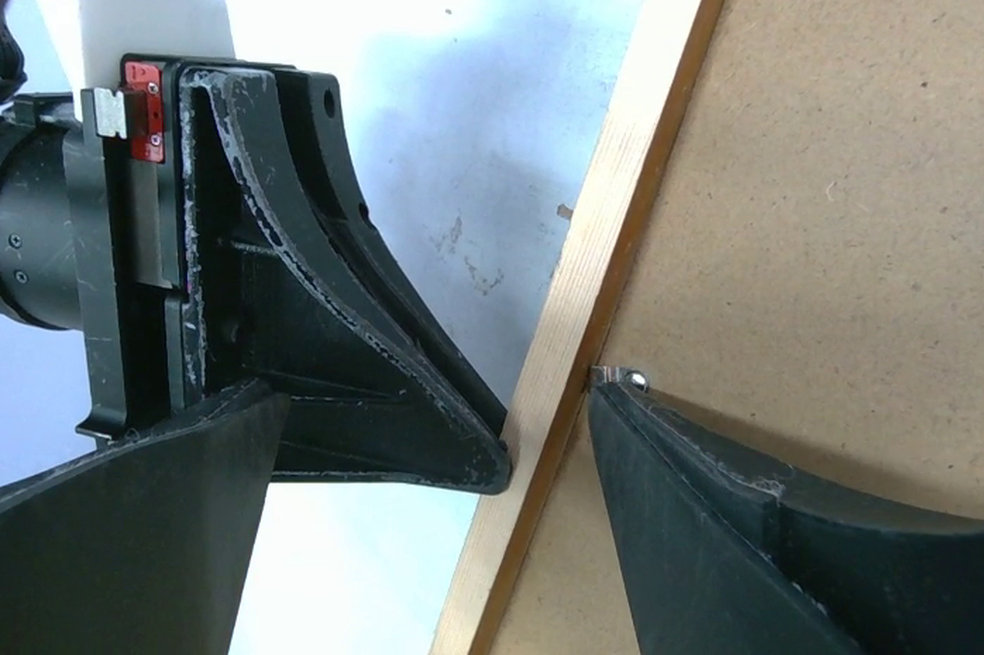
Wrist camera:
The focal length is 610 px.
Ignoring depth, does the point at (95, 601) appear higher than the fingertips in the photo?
no

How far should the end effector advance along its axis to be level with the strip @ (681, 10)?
2.1 inches

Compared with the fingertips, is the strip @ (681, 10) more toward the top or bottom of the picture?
top

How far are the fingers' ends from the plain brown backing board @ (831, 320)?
3.4 inches

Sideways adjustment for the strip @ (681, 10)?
right by 2.1 inches

